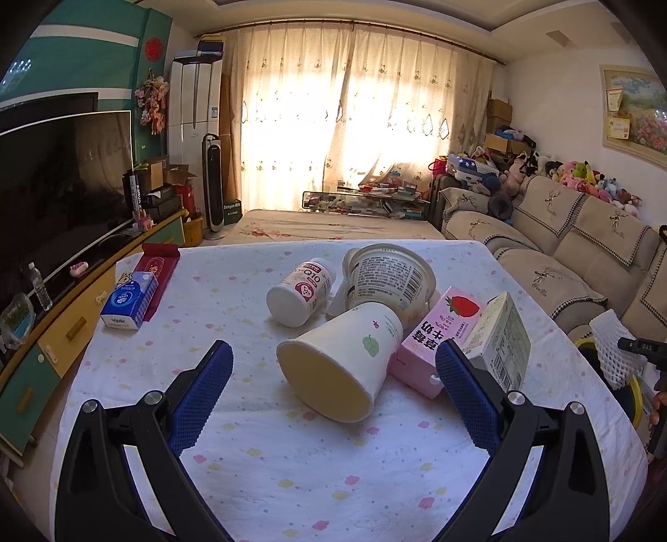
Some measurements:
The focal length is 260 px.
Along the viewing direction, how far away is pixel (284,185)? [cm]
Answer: 267.6 cm
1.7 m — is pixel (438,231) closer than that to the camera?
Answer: no
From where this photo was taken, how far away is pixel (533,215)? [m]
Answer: 1.553 m
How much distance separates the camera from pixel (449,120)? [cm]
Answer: 227.2 cm
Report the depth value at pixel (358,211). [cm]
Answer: 247.0 cm
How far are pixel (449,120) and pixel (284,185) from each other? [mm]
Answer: 2028 mm
